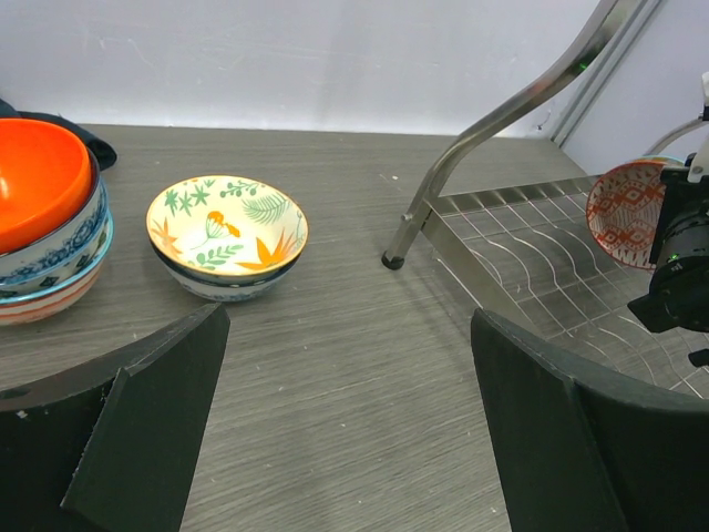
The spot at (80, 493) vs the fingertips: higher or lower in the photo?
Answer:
lower
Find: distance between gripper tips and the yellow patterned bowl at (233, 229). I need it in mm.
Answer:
269 mm
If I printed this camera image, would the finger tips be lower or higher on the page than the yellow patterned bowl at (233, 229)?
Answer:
lower
